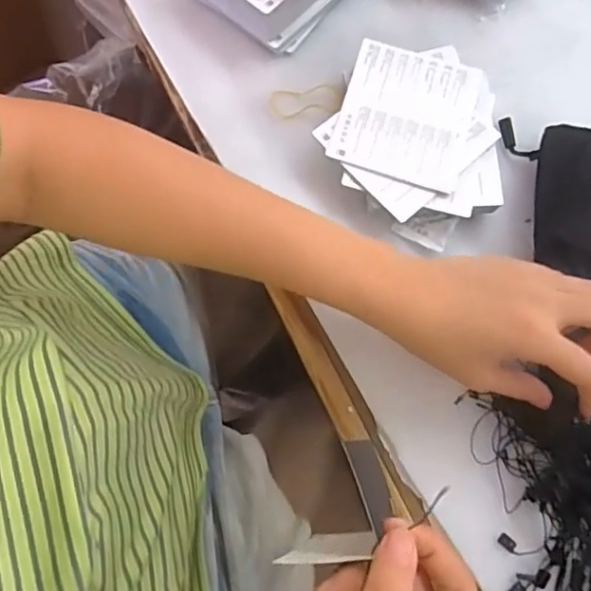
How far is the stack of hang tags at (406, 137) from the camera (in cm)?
43.3
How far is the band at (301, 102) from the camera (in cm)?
45.4
